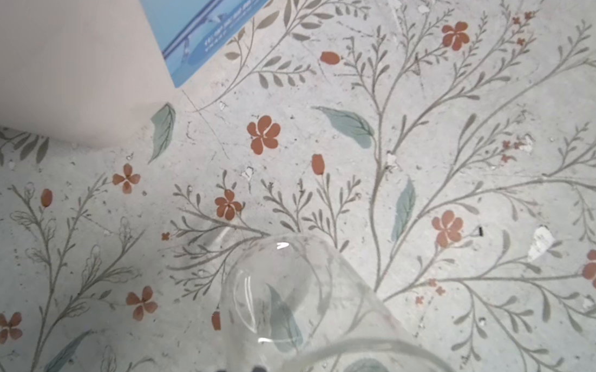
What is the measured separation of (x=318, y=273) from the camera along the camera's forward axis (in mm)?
173

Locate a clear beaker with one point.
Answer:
[337,310]

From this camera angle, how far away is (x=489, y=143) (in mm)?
193

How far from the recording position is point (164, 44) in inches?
4.20

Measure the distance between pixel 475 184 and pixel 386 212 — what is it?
0.146ft

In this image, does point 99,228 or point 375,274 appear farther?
point 375,274

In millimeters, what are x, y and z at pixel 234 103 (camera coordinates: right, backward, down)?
(-32, -174, -37)

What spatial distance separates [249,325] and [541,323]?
5.36 inches

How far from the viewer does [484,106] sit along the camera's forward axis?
194 mm

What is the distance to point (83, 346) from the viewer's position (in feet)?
0.506

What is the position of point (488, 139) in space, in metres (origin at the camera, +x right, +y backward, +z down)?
(0.089, -0.193, -0.021)

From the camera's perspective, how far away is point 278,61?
0.585ft

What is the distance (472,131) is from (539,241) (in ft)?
0.189

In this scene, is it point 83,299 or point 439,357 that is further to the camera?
point 439,357

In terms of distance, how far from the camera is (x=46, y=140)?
157 millimetres

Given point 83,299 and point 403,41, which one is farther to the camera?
point 403,41

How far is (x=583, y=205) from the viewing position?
7.78 inches

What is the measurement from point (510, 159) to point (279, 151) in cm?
11.1
